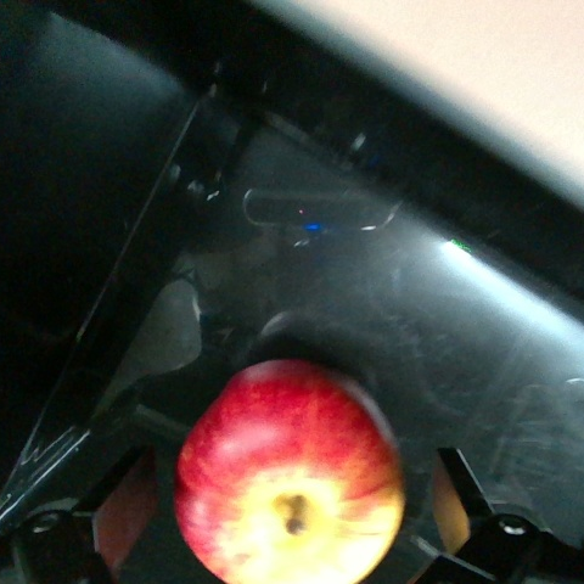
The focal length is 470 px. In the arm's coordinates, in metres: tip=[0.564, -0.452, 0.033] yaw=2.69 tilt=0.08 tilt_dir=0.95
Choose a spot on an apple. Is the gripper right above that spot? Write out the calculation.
Apple: at (290, 487)
Going straight down, the gripper lands at: (294, 475)
Gap right in the image ≈ 0.002 m
Gap up in the image ≈ 0.015 m (as if seen from straight overhead; perspective puts the point's pixel below the landing spot)
Image right, in the arm's axes = (cos(yaw), sin(yaw)) = (cos(2.69), sin(2.69)) = (-0.900, 0.436)
Image up, in the arm's axes = (-sin(yaw), cos(yaw)) = (-0.436, -0.900)
Move = gap right × image right + gap up × image up = 0.002 × (-0.900, 0.436) + 0.015 × (-0.436, -0.900) = (-0.008, -0.013) m
Goal = tip + move = (0.564, -0.452) + (-0.008, -0.013) = (0.556, -0.465) m
Distance to move = √((-0.008)² + (-0.013)²) = 0.015 m
Lined up (within 0.02 m)? 0.015 < 0.02, so yes
